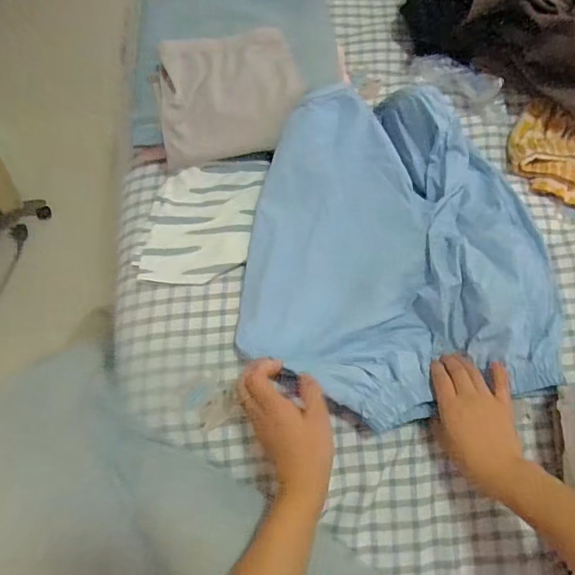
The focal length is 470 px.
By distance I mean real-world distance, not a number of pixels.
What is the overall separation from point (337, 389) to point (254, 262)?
0.516ft

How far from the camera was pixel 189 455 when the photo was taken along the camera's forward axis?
1.424 ft

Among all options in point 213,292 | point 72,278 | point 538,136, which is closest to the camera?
point 213,292

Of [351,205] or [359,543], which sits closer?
[359,543]

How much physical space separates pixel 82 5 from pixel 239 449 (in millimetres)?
1370

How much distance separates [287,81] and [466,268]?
290 millimetres

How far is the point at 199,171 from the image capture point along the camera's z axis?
1.769 ft

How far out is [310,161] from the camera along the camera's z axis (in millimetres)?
512

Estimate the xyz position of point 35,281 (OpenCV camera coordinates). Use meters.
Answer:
(-0.619, -0.016, 1.153)

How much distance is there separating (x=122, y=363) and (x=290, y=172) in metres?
0.27

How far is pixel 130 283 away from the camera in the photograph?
511 millimetres

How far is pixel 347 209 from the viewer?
51.2 centimetres

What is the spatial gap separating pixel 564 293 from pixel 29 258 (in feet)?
3.65

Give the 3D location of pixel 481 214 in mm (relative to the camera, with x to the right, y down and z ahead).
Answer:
(226, -85, 549)

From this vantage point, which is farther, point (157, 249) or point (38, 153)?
point (38, 153)

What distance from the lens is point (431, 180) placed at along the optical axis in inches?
21.77

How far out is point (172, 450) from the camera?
427mm

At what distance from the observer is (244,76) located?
533 millimetres

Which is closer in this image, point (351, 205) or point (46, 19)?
point (351, 205)

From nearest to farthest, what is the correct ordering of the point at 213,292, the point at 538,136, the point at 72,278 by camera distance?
the point at 213,292 → the point at 538,136 → the point at 72,278

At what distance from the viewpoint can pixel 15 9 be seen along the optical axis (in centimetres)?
128.1

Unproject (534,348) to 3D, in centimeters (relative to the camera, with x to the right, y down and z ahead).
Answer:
(25.5, 6.3, 48.4)

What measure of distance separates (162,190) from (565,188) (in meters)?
0.49
